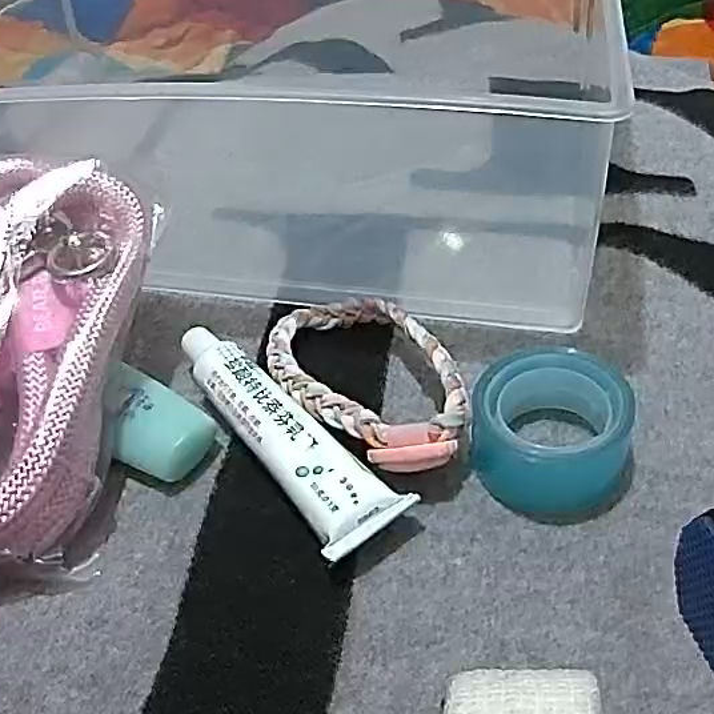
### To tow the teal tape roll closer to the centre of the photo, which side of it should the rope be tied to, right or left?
left

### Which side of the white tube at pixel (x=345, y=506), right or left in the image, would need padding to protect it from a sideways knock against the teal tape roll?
right

